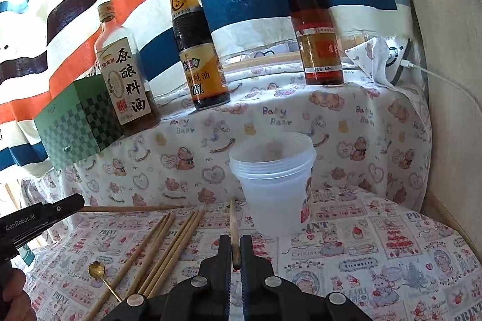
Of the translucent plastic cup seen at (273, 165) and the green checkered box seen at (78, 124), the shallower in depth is the translucent plastic cup.
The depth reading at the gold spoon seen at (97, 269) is 23 cm.
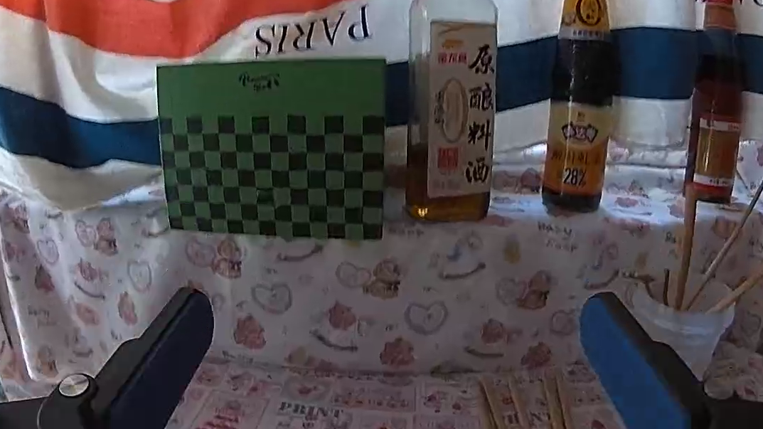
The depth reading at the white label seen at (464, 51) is 32 cm.
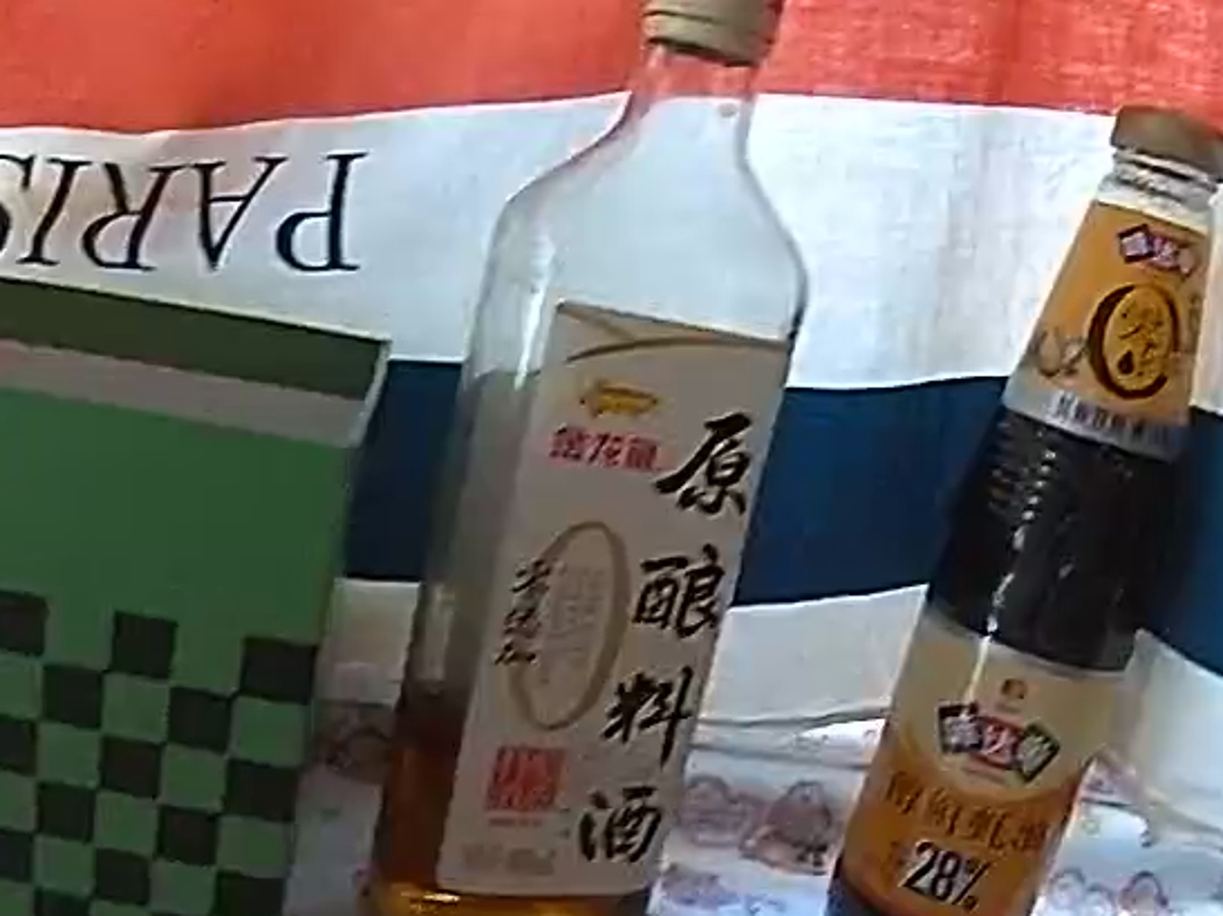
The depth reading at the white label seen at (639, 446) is 29 cm.
